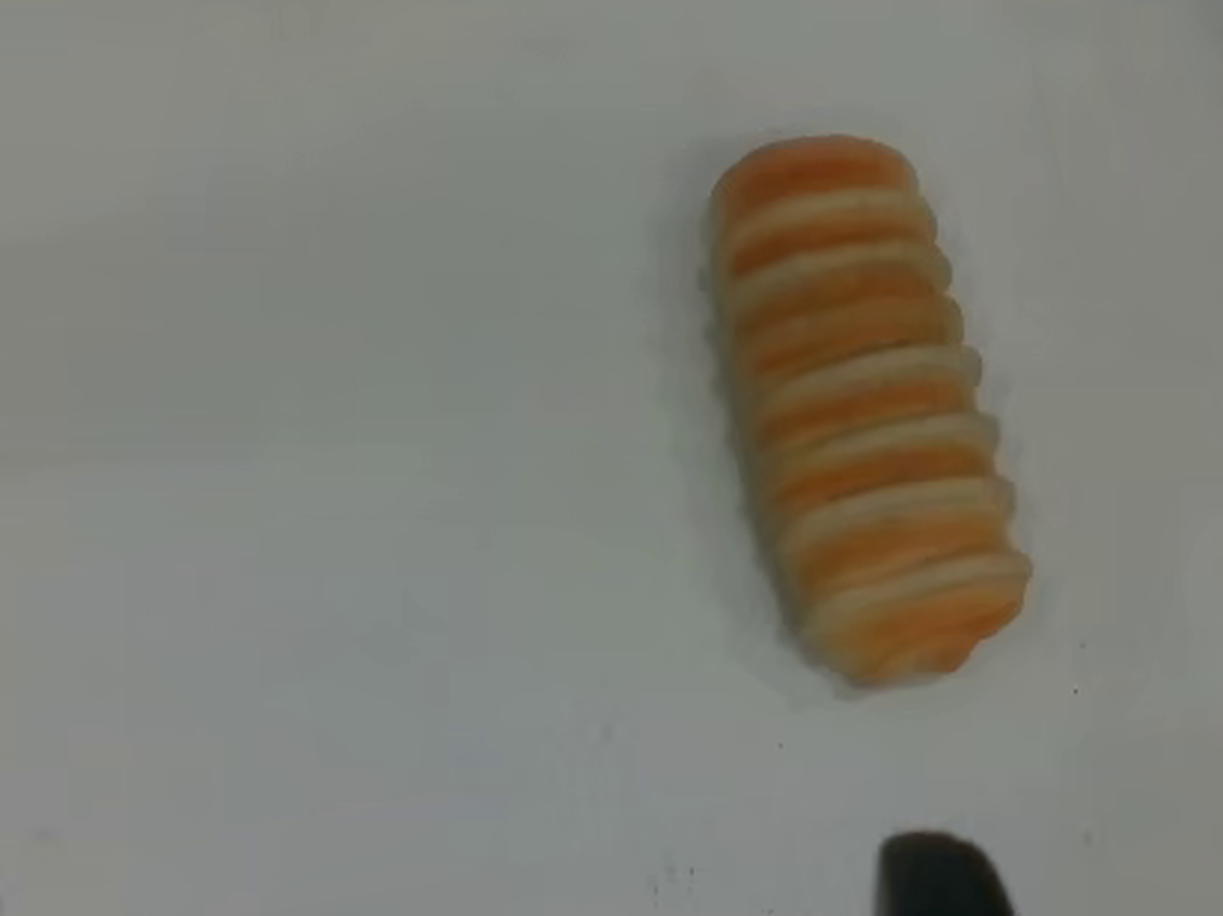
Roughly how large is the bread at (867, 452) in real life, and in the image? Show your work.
Actual size: about 14.7 cm
Edges: (797, 141), (919, 677)
Size in the image = sqrt((919 - 797)^2 + (677 - 141)^2) = 550 px
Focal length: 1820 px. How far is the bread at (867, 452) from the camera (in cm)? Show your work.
Distance from the camera = focal length * actual size / size in the image = 1820 * 14.7 / 550 = 48.6 cm
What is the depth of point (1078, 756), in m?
0.47
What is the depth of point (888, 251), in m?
0.47
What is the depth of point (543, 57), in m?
0.53
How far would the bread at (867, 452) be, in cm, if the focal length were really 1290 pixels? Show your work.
Distance from the camera = focal length * actual size / size in the image = 1290 * 14.7 / 550 = 34.5 cm
